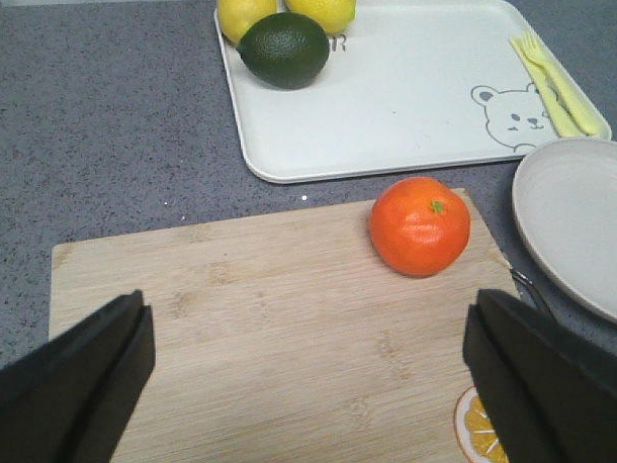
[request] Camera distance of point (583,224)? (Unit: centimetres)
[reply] 43.8 centimetres or so.
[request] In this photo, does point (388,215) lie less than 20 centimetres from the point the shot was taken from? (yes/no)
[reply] no
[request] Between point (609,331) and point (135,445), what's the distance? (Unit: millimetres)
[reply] Roughly 343 millimetres in a straight line.
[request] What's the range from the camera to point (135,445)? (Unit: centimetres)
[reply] Depth: 28.8 centimetres.
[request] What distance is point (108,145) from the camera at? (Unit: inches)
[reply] It's 16.8 inches away.
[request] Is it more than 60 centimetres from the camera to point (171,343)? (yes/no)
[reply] no
